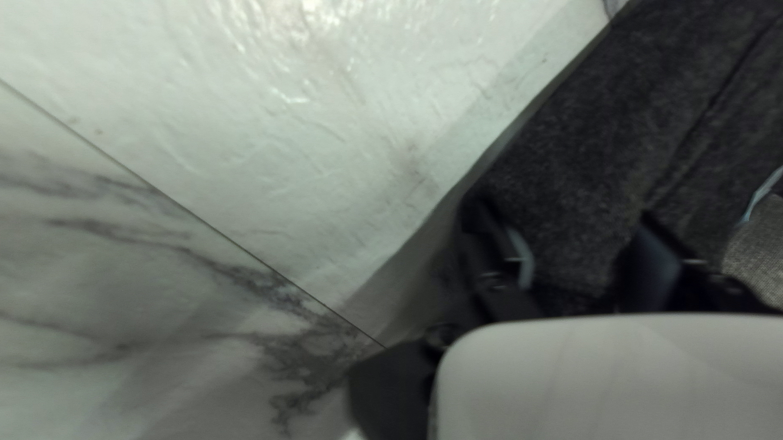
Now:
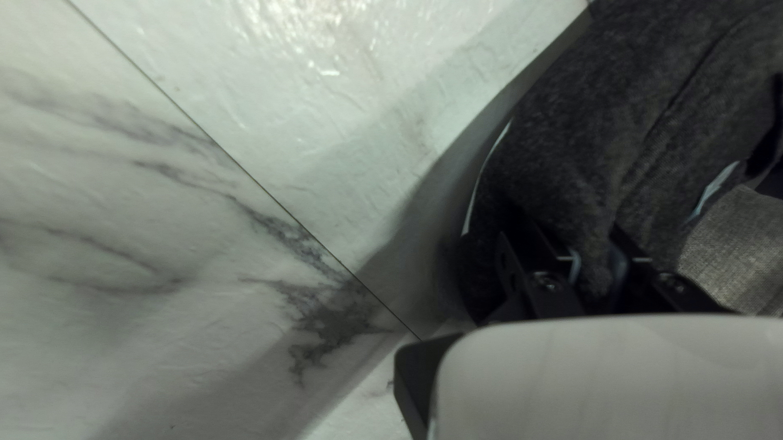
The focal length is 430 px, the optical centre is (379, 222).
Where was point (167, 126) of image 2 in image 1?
[91, 177]
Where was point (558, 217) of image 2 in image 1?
moved
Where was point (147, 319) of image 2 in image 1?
[90, 391]
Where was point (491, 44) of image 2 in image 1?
[494, 56]
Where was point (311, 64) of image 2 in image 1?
[273, 91]
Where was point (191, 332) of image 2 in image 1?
[148, 398]
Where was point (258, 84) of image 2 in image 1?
[207, 119]
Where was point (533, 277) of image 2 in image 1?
on the gripper
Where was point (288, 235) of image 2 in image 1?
[259, 283]
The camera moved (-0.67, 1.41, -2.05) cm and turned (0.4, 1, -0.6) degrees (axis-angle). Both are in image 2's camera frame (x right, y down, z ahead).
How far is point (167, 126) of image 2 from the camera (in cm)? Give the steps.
Match in image 1: (91, 177)
Lens distortion: small
Corrected for the turn = (91, 177) rotated by (-0.4, -1, 0.6) degrees = (81, 176)
Disparity in x = 81 − 167 = -86 px
Pixels from centre = 81 − 379 = -298 px
Depth = (focal length × move right − pixels from centre × move ahead) ÷ disparity = (430 × (-0.67) − (-298) × (-2.05)) ÷ (-86) = (-288.1 − 610.9) ÷ (-86) = -899 ÷ (-86) = 10.5 cm
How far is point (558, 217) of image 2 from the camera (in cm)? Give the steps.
Match in image 1: it moved, so can't triangulate
Depth by eye ≈ 14.1 cm
